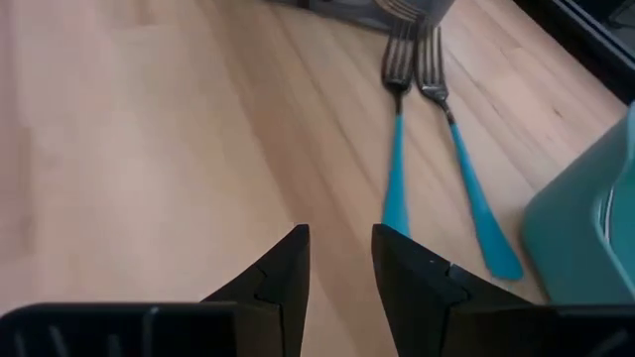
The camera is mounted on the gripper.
Along the gripper's pointing direction, would the handle seen at [395, 204] lie beyond a 10cm advance?
Answer:
No
Quick one: fingertip distance to the teal bin seen at [578, 224], in centimeters?
Answer:
Roughly 10.0cm.
What is the depth gap between the gripper fingertips and the metal fork seen at [501, 259], along the approach direction only, in centimeters?
Answer:
I'd say 4.5cm.
To get my fingers lined up with the metal fork seen at [501, 259], which way and how far do I move sideways, in centimeters?
Answer:
About 8.6cm right, I think.
In the wrist-mounted camera's frame, is an up or a down shift needed to point at the metal fork seen at [501, 259]?
Answer:
In the picture, down.
Would a move to the left bring the gripper in line with the handle seen at [395, 204]?
Answer:
No
